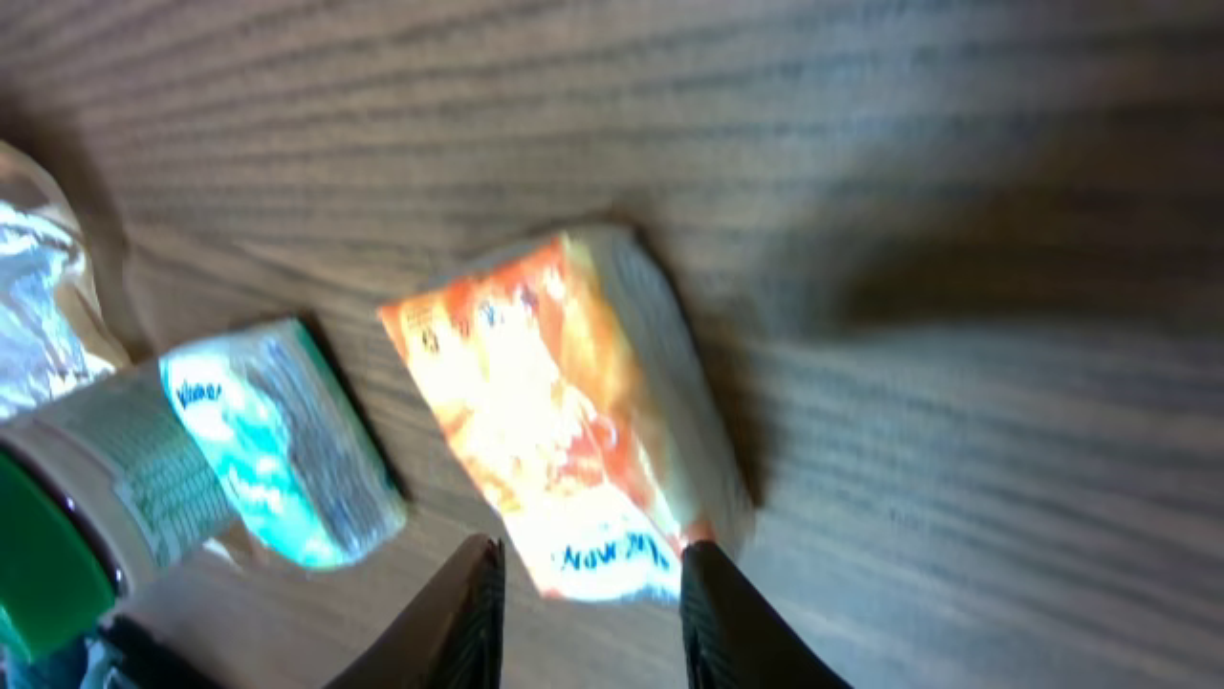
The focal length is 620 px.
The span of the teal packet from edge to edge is 44 millimetres.
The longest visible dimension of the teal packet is 76 millimetres.
